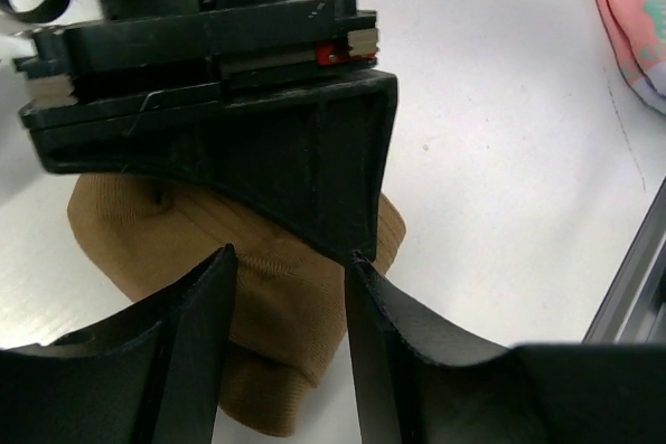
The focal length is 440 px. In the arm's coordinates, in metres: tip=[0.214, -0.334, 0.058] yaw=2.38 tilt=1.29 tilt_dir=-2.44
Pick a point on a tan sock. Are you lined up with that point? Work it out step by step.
Tan sock: pixel (144, 230)
Where the gripper would land if lowered vertically: (267, 275)
Error right in the picture ≈ -0.048 m
Error up in the picture ≈ 0.016 m
Picture right, in the arm's axes = (cos(yaw), sin(yaw)) = (cos(2.38), sin(2.38)) = (-0.724, 0.690)
Picture up, in the arm's axes = (-sin(yaw), cos(yaw)) = (-0.690, -0.724)
Move = error right · picture right + error up · picture up = -0.048 · (-0.724, 0.690) + 0.016 · (-0.690, -0.724) = (0.024, -0.045) m
Target = tip + move = (0.214, -0.334) + (0.024, -0.045) = (0.238, -0.379) m
Length of the move = √(0.024² + (-0.045)²) = 0.051 m
Lined up (within 0.02 m)? 0.051 ≥ 0.02, so no
